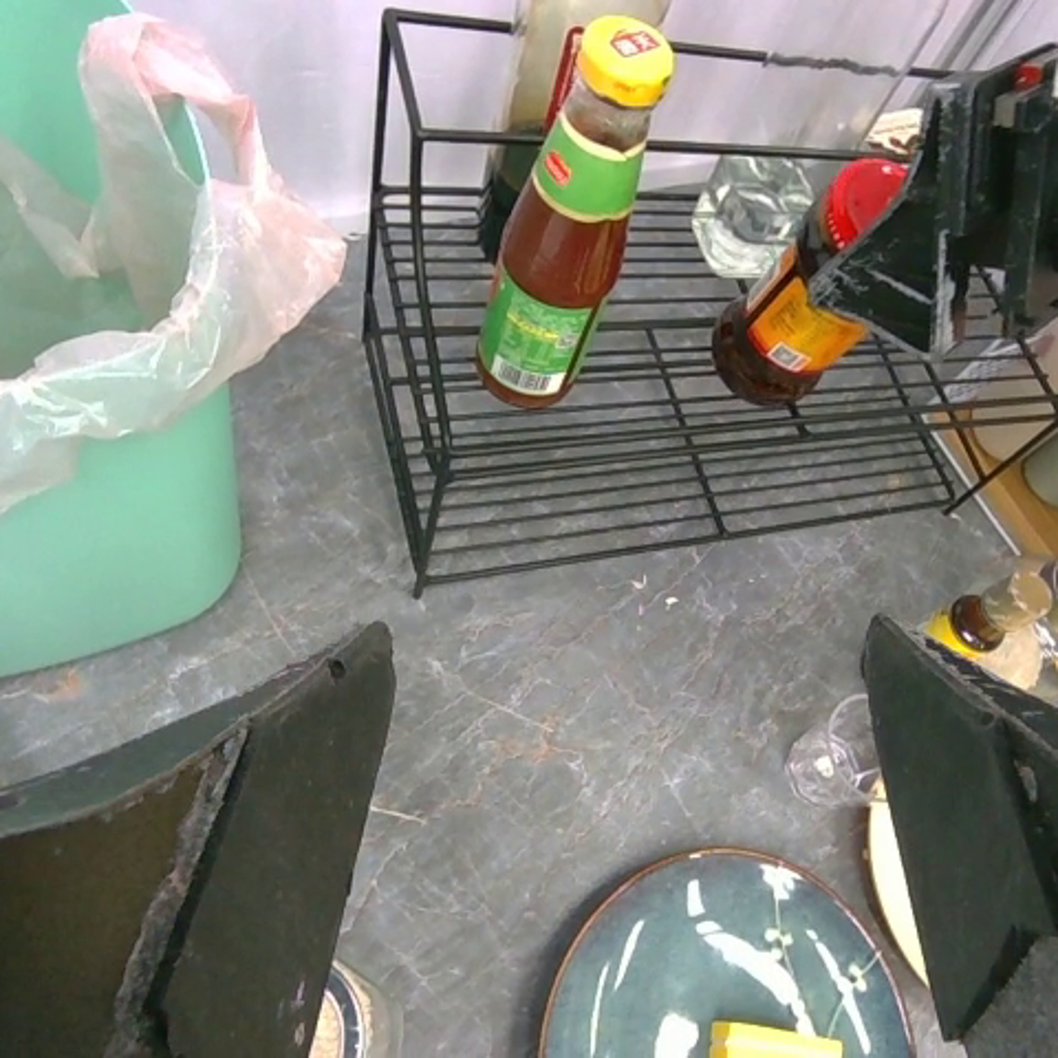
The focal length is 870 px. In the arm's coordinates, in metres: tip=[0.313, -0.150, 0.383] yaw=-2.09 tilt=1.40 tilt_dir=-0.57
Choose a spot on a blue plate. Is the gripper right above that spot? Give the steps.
Blue plate: at (671, 970)
Spot straight below the gripper: (442, 904)
Gap right in the image ≈ 0.127 m
Gap up in the image ≈ -0.031 m
Image right, in the arm's axes = (cos(yaw), sin(yaw)) = (cos(-2.09), sin(-2.09)) = (-0.496, -0.868)
Image up, in the arm's axes = (-sin(yaw), cos(yaw)) = (0.868, -0.496)
Move = gap right · image right + gap up · image up = 0.127 · (-0.496, -0.868) + (-0.031) · (0.868, -0.496) = (-0.090, -0.095) m
New position = tip + move = (0.313, -0.150) + (-0.090, -0.095) = (0.223, -0.245) m
Distance to move = √((-0.090)² + (-0.095)²) = 0.131 m
Lined up (within 0.02 m)? 0.131 ≥ 0.02, so no
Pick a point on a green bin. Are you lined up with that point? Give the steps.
Green bin: at (54, 508)
Spot straight below the gripper: (442, 904)
Gap right in the image ≈ -0.170 m
Gap up in the image ≈ 0.110 m
Image right, in the arm's axes = (cos(yaw), sin(yaw)) = (cos(-2.09), sin(-2.09)) = (-0.496, -0.868)
Image up, in the arm's axes = (-sin(yaw), cos(yaw)) = (0.868, -0.496)
Move = gap right · image right + gap up · image up = -0.170 · (-0.496, -0.868) + 0.110 · (0.868, -0.496) = (0.180, 0.093) m
New position = tip + move = (0.313, -0.150) + (0.180, 0.093) = (0.493, -0.057) m
Distance to move = √(0.180² + 0.093²) = 0.203 m
Lined up (within 0.02 m)? 0.203 ≥ 0.02, so no
